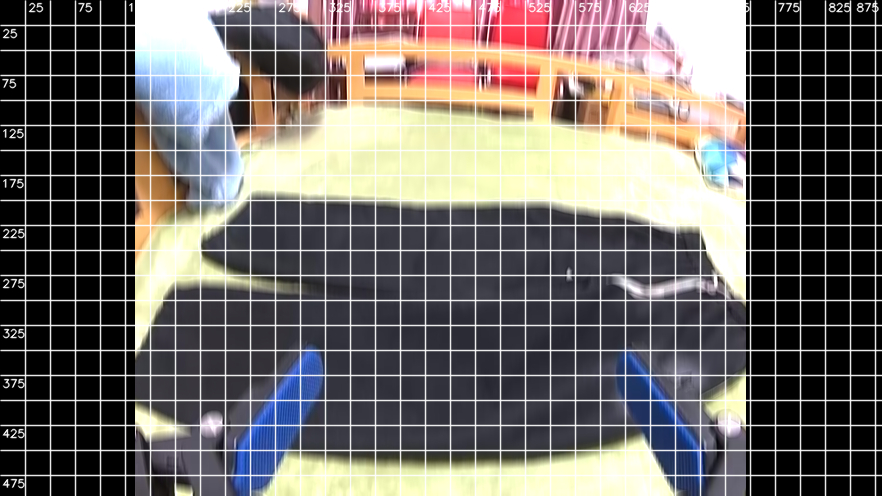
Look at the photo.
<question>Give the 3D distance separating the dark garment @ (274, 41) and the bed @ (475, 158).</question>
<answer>0.606 meters</answer>
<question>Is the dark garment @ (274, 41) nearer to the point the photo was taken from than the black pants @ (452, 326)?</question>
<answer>no</answer>
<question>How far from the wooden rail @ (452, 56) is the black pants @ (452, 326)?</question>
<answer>0.939 meters</answer>
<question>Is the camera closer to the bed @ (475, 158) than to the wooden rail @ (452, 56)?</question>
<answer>yes</answer>
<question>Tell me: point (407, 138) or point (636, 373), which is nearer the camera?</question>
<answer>point (636, 373)</answer>
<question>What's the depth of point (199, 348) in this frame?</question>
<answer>0.369 meters</answer>
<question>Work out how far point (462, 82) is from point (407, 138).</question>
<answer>0.942 meters</answer>
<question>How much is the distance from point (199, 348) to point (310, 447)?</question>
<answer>0.208 meters</answer>
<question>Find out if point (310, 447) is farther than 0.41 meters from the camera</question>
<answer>no</answer>
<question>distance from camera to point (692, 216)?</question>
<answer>0.730 meters</answer>
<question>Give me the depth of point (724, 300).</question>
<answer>0.446 meters</answer>
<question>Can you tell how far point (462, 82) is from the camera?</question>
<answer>1.698 meters</answer>
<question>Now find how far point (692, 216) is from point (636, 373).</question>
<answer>0.868 meters</answer>
